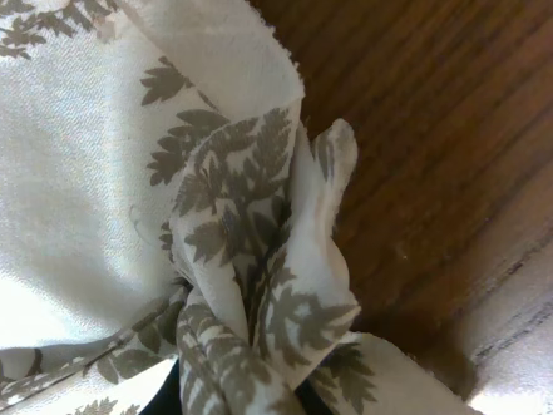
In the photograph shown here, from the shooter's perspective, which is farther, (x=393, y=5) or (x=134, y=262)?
(x=134, y=262)

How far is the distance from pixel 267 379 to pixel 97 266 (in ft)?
0.176

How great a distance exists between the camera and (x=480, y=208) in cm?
7.8

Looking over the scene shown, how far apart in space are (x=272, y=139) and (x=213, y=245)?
2.4 cm

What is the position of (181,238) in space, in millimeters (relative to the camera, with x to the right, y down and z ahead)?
(-19, 6, 81)

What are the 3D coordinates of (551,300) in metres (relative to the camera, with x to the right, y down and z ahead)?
(0.049, 0.017, 0.078)

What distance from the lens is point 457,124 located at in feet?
0.249

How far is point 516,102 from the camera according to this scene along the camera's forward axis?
73 mm

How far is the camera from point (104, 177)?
89 mm

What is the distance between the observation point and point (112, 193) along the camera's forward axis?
9.0cm

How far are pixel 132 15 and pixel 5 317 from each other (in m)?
0.083

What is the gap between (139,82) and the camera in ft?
0.271

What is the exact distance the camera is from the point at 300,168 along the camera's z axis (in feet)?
0.270

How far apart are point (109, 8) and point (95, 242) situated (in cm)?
5.2

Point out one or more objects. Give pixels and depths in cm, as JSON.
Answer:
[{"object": "dress", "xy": [242, 226], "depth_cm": 8.6}]

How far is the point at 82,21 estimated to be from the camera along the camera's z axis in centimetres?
8.0
